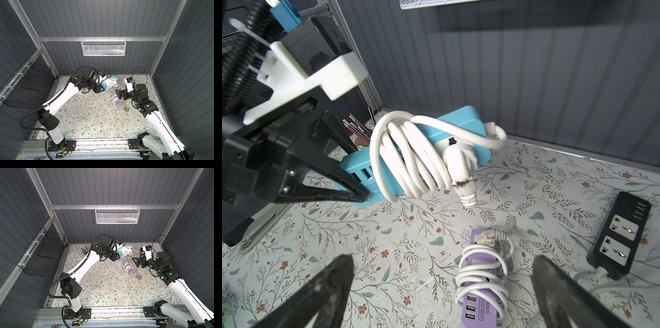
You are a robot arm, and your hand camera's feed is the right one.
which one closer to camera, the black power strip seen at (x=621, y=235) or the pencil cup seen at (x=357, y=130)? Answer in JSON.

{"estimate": "black power strip"}

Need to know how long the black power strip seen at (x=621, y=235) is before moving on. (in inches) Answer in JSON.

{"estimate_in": 6.3}

